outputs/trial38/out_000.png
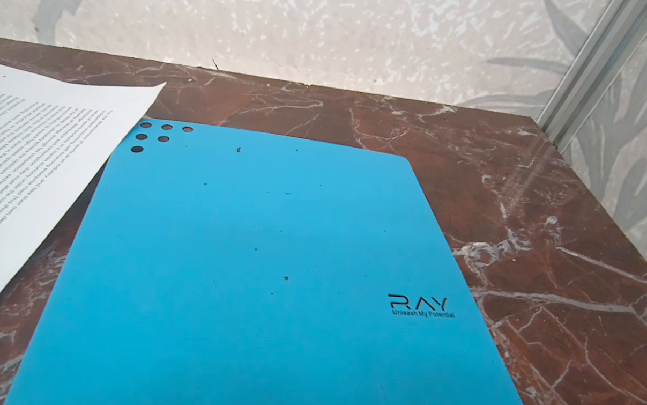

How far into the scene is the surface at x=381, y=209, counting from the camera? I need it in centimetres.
27.1 cm

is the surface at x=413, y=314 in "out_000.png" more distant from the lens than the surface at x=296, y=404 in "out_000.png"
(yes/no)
yes

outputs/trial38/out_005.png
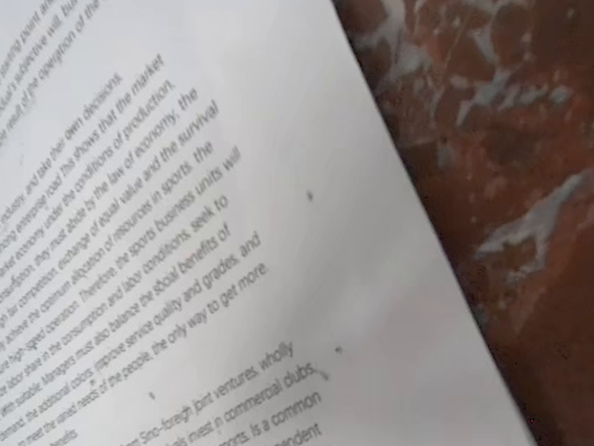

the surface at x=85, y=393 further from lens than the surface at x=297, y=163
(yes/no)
yes

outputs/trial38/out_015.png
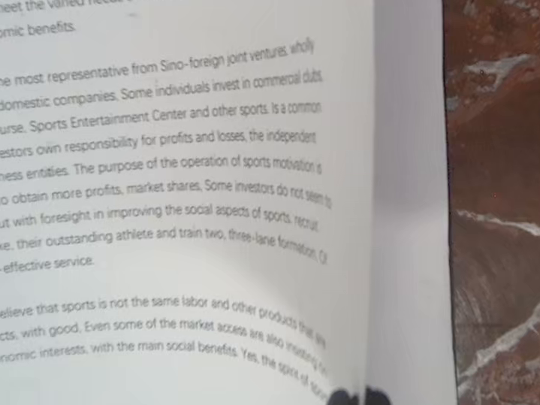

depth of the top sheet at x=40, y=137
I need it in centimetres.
15.7 cm

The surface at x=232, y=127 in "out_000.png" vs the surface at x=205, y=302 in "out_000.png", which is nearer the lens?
the surface at x=205, y=302 in "out_000.png"

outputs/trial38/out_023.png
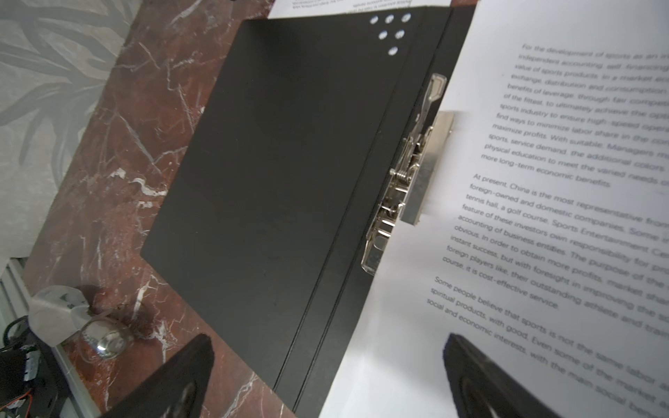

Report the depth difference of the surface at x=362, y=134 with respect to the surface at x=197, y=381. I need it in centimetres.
10.9 cm

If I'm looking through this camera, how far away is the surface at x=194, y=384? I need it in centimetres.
8.2 cm

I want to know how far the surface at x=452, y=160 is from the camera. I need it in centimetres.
15.4 cm

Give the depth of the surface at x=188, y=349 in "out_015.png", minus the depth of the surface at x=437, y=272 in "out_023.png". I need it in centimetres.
2.4 cm

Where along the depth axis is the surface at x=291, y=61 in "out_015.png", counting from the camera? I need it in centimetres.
14.6 cm

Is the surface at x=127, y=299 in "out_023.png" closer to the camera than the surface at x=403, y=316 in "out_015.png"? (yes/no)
no

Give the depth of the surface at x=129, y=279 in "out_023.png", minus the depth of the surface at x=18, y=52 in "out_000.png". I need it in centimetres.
-6.7 cm

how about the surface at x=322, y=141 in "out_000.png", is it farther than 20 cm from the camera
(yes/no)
yes

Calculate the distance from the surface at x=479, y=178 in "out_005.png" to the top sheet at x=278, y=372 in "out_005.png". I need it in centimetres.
5.5 cm

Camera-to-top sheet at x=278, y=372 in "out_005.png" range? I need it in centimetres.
12.2 cm

